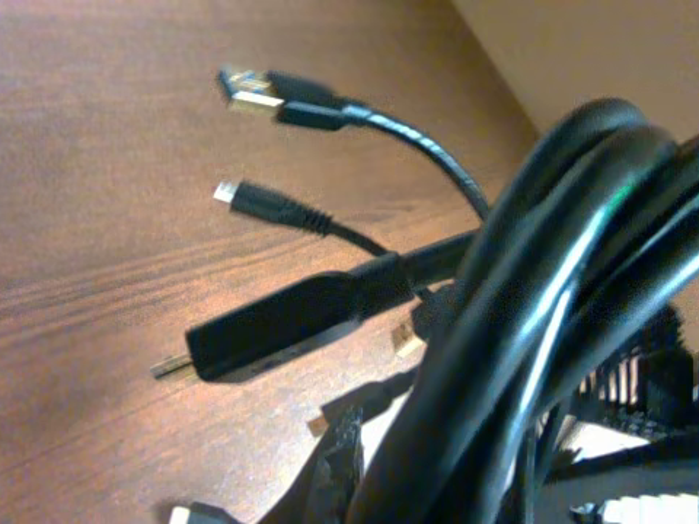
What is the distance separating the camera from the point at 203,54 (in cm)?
50.1

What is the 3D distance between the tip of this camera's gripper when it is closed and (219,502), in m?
0.29

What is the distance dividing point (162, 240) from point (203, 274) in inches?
1.62

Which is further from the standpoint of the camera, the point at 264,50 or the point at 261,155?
the point at 264,50

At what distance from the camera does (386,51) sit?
2.176 feet

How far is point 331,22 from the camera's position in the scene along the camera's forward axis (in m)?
0.63

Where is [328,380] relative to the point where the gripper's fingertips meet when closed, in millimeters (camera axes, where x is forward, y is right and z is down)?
(314, -26, 68)

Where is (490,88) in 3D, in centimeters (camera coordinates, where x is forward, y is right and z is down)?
(76.9, 23.5, -29.0)

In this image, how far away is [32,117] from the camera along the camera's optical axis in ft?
1.28

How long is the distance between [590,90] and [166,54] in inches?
23.89

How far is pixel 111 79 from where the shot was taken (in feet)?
1.44

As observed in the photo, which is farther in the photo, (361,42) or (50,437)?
(361,42)

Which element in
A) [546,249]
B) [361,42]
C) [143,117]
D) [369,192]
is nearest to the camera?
[546,249]

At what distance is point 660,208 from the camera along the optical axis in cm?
6.3

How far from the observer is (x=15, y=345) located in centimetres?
32.1

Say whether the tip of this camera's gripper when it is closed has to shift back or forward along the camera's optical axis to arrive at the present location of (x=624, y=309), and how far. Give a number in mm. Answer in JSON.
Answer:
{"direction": "back", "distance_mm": 31}

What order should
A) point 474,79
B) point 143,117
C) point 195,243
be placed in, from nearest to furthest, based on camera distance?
point 195,243 < point 143,117 < point 474,79

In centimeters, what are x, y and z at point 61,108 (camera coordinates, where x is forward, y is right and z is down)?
(40.5, -23.2, -12.5)

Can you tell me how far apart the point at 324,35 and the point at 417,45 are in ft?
0.56

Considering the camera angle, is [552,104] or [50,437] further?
[552,104]

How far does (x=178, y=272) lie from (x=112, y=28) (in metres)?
0.25

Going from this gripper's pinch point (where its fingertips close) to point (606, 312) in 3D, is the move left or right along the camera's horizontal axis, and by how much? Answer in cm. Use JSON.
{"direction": "right", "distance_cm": 2.8}

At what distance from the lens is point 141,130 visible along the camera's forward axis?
430mm

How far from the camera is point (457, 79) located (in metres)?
0.73

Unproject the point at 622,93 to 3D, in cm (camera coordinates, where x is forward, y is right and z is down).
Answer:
(67.5, 41.3, -25.5)

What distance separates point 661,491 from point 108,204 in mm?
396

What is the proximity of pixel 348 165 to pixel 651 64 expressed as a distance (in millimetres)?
478
